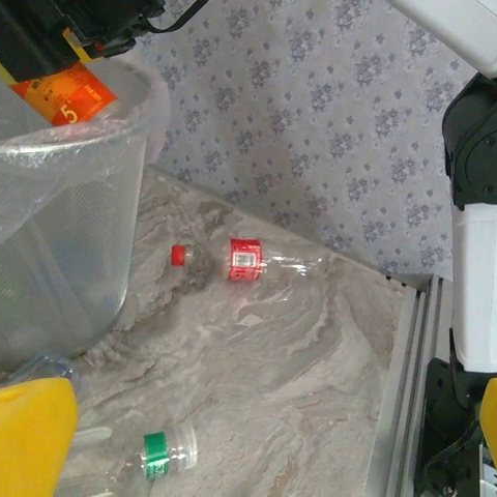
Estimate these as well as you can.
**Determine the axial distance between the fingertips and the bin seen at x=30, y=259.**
approximately 22.9 centimetres

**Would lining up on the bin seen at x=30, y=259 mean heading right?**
no

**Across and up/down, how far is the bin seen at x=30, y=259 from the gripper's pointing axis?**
left 20.6 centimetres, down 8.1 centimetres

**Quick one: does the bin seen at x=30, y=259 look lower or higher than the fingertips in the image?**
higher

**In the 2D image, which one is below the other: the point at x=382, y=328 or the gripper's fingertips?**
the gripper's fingertips

